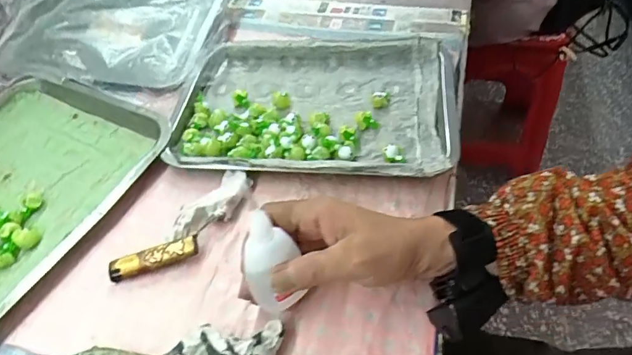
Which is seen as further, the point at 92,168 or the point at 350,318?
the point at 92,168

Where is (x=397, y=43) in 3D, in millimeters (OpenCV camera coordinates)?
(94, -154, 512)

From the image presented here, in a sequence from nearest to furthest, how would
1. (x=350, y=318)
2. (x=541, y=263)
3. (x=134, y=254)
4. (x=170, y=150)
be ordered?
(x=541, y=263) < (x=350, y=318) < (x=134, y=254) < (x=170, y=150)

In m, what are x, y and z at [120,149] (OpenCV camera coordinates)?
(-0.224, -0.032, 0.506)

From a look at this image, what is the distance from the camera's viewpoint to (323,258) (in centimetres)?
31.9

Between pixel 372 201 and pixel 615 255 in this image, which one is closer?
pixel 615 255

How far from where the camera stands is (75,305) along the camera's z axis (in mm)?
382

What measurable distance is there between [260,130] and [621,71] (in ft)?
5.00

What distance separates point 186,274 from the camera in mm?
400

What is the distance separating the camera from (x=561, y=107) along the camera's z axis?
1370mm

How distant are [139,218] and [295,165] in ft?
0.53

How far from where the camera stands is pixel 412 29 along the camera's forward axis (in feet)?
1.89

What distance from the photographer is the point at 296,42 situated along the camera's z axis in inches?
21.68

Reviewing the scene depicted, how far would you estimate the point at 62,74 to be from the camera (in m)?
0.55

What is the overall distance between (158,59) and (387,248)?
0.37m

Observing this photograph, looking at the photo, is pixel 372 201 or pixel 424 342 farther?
pixel 372 201

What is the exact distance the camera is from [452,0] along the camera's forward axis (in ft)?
2.06

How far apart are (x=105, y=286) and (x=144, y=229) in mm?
63

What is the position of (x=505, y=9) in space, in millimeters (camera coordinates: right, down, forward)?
(361, -320, 852)

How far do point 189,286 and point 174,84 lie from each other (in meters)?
0.25

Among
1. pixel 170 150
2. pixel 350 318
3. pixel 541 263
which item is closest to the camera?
pixel 541 263

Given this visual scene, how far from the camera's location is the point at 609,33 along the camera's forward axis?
0.94 m

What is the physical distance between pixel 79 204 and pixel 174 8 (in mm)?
304
